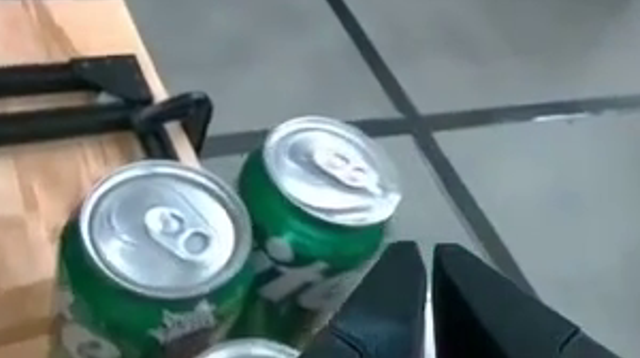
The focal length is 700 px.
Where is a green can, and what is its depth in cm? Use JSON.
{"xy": [154, 248], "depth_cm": 21.9}
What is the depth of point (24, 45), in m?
0.64
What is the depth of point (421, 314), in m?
0.08
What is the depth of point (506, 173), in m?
2.09
